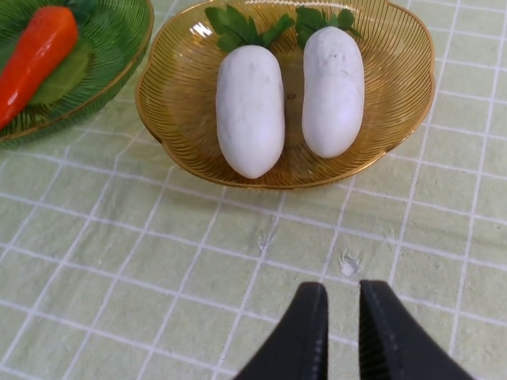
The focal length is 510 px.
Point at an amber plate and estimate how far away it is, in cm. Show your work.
Pixel: (178, 81)
Endpoints: (138, 83), (435, 83)
Apparent span = 435 - 138 = 297 px
Actual span ≈ 24.5 cm
Distance from the camera = focal length * actual span / apparent span = 510 * 24.5 / 297 = 42.1 cm
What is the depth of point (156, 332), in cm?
34.7
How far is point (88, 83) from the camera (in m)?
0.475
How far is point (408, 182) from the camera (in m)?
0.403
